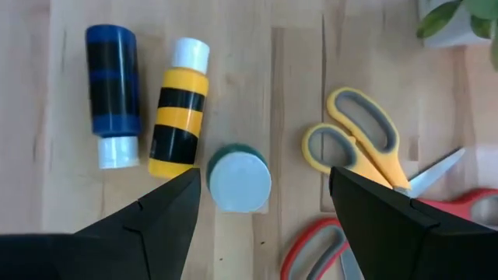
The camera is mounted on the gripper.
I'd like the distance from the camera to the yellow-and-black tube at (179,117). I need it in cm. 17 cm or so.
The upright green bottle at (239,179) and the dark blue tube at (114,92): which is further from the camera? Looks like the dark blue tube.
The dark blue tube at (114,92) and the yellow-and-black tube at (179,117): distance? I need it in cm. 5 cm
